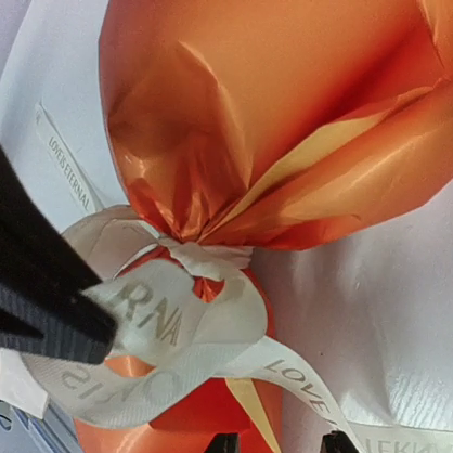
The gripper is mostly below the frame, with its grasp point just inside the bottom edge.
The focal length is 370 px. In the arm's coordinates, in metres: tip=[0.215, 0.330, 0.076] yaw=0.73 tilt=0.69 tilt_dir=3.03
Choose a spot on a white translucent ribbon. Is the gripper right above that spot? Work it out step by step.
White translucent ribbon: at (434, 448)
Where the gripper would land: (367, 376)
Error right in the picture ≈ 0.034 m
Error up in the picture ≈ -0.034 m
Picture right, in the arm's axes = (cos(yaw), sin(yaw)) = (cos(0.73), sin(0.73)) = (0.745, 0.667)
Picture up, in the arm's axes = (-sin(yaw), cos(yaw)) = (-0.667, 0.745)
Move = error right × picture right + error up × picture up = 0.034 × (0.745, 0.667) + (-0.034) × (-0.667, 0.745) = (0.048, -0.003) m
Goal = tip + move = (0.215, 0.330) + (0.048, -0.003) = (0.263, 0.327) m
Distance to move = √(0.048² + (-0.003)²) = 0.048 m
Lined up (within 0.02 m)? 0.048 ≥ 0.02, so no
